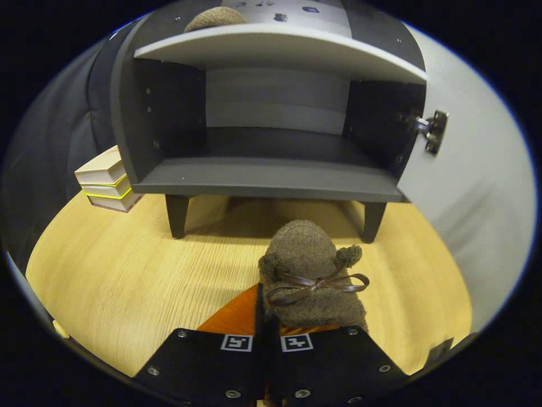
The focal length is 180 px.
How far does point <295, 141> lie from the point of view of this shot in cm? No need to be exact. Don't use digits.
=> Thirty centimetres.
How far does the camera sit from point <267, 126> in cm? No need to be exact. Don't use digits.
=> Thirty-seven centimetres.
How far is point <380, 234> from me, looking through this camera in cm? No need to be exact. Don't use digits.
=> Twenty-nine centimetres.
